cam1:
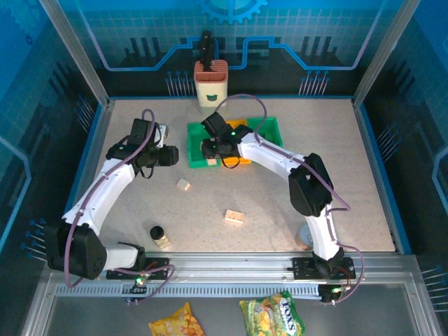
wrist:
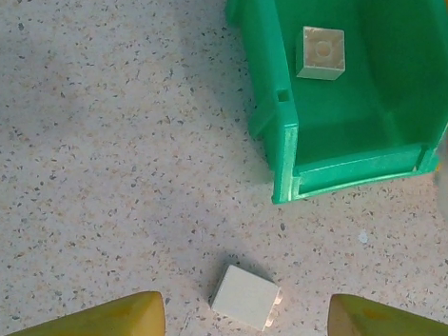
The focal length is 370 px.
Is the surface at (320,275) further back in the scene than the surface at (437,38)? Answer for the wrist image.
yes
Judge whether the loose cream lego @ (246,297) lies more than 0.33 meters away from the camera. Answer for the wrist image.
no
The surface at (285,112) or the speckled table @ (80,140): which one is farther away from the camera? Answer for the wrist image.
the speckled table @ (80,140)
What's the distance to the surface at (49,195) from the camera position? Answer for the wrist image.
0.251 meters
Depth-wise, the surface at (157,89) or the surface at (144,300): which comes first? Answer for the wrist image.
the surface at (144,300)
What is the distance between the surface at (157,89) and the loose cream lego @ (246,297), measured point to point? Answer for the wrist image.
0.158 meters
